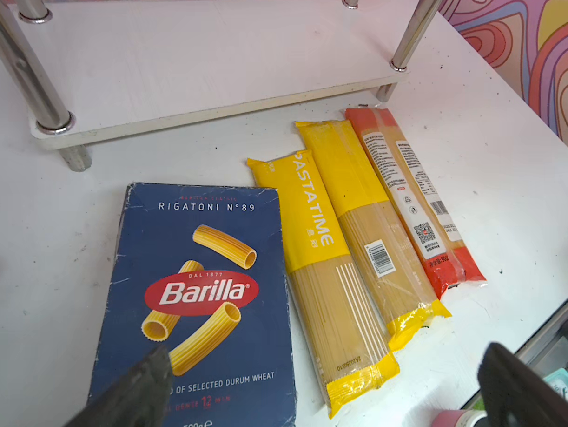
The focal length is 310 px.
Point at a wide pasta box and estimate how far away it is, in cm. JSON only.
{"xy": [197, 286], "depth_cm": 26.1}
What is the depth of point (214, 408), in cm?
22.2
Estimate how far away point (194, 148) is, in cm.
40.8
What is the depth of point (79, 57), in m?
0.35
